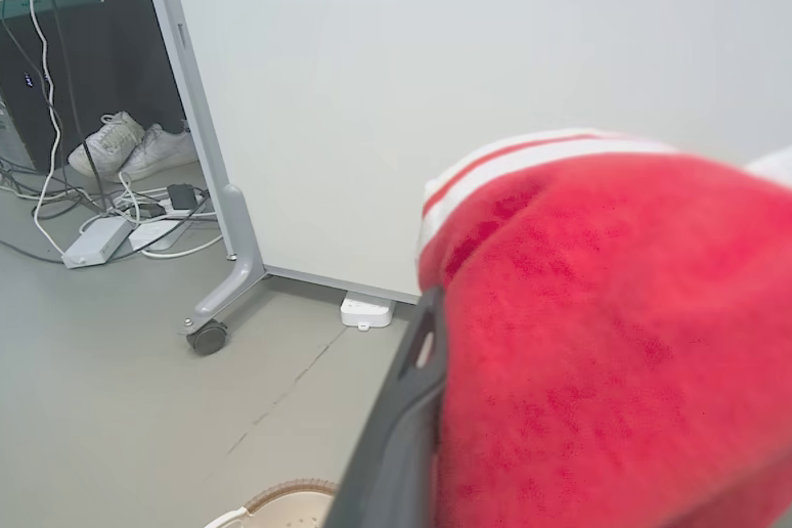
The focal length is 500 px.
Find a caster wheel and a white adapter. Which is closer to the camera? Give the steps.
Caster wheel: at (206, 340), depth ≈ 88.3 cm
White adapter: at (106, 232), depth ≈ 120.2 cm
Comparison: 88.3 < 120.2
Closer: caster wheel
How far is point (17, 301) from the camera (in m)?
1.04
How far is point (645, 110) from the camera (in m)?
0.59
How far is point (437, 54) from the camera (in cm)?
64.6
